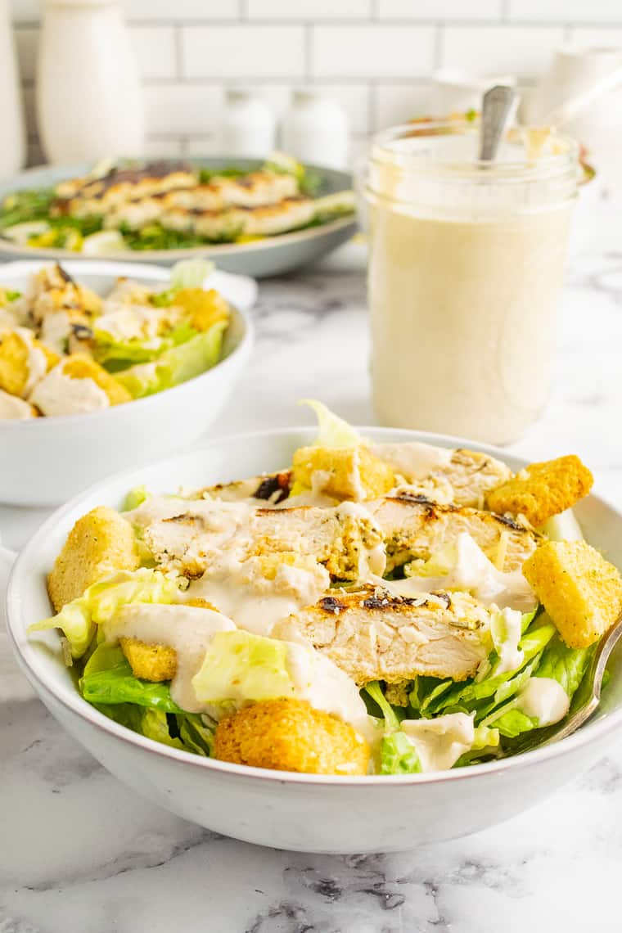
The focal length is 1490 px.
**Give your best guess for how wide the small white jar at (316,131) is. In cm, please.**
The small white jar at (316,131) is roughly 5.2cm across.

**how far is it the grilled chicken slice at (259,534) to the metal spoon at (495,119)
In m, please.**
The grilled chicken slice at (259,534) and the metal spoon at (495,119) are 0.223m apart.

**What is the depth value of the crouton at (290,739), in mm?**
The range from the camera to the crouton at (290,739) is 404mm.

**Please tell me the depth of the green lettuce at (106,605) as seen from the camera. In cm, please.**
The camera sees the green lettuce at (106,605) at a depth of 44.9cm.

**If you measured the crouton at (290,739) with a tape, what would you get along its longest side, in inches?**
Taking its longest dimension, the crouton at (290,739) measures about 1.6in.

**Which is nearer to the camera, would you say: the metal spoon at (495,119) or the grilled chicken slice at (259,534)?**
Of the two, the metal spoon at (495,119) and the grilled chicken slice at (259,534), the one nearest the camera is the grilled chicken slice.

